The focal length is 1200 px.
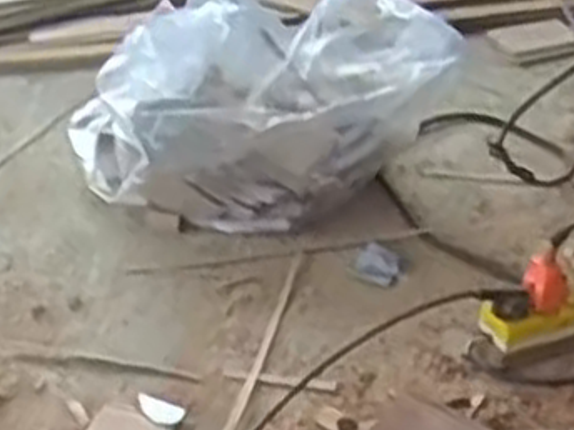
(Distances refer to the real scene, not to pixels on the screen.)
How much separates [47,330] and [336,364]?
0.300 metres

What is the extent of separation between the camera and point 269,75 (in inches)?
55.10

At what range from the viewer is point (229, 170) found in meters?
1.345

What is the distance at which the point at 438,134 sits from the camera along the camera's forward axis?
1521mm

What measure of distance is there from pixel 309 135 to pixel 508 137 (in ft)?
0.905

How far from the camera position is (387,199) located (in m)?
1.391

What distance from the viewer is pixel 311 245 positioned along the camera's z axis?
130.5 cm

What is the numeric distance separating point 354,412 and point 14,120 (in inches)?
29.20

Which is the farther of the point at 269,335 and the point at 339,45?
the point at 339,45

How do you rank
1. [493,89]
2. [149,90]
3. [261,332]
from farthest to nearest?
[493,89] → [149,90] → [261,332]

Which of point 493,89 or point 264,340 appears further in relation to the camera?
point 493,89

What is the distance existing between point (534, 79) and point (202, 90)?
0.503m

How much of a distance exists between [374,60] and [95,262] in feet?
1.293

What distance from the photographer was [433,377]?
44.39 inches

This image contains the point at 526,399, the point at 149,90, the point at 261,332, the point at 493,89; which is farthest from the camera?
the point at 493,89

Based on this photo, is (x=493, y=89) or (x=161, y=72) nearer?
(x=161, y=72)

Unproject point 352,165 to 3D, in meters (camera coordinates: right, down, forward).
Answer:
(0.073, -0.054, 1.327)

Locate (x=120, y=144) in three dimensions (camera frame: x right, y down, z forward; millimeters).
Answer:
(-191, -82, 1384)

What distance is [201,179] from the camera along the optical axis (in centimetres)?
131.7

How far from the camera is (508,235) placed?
1.325 meters

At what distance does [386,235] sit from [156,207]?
25.7cm

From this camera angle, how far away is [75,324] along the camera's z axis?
1.216 m

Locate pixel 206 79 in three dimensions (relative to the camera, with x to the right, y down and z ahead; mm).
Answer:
(-94, -158, 1396)
